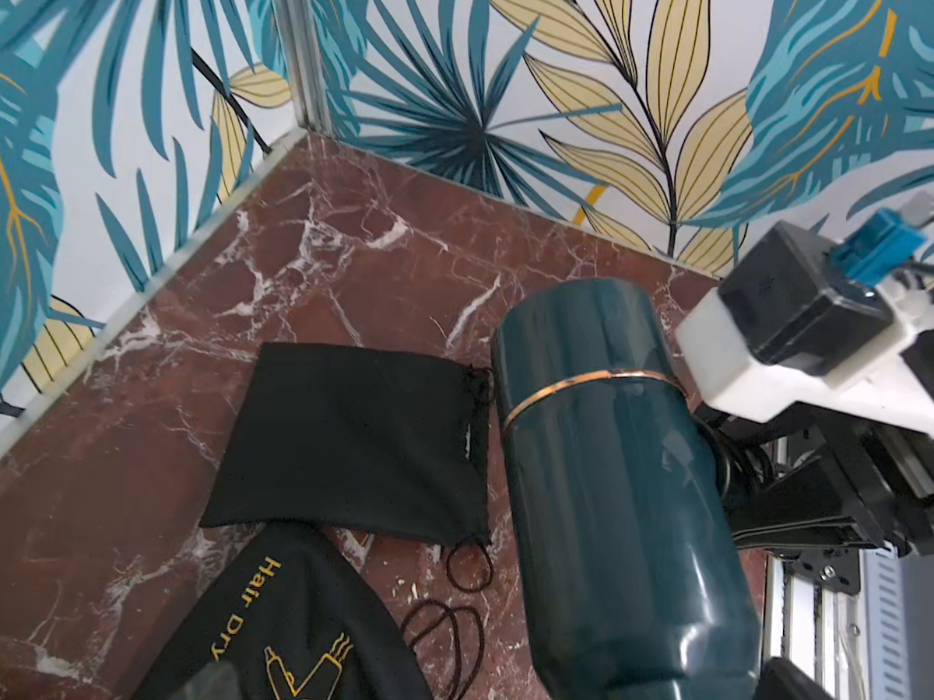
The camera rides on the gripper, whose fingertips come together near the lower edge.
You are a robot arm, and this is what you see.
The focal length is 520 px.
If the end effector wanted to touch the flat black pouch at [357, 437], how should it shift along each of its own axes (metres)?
left by 0.134 metres, then down by 0.183 metres, then forward by 0.368 metres
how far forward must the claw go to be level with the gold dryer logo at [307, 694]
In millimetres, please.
174 millimetres
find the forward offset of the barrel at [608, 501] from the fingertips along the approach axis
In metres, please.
0.053 metres
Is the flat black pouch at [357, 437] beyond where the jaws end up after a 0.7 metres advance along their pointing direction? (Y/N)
N
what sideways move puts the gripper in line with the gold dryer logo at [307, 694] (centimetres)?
left by 13.2 centimetres
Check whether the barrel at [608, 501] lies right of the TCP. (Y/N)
Y
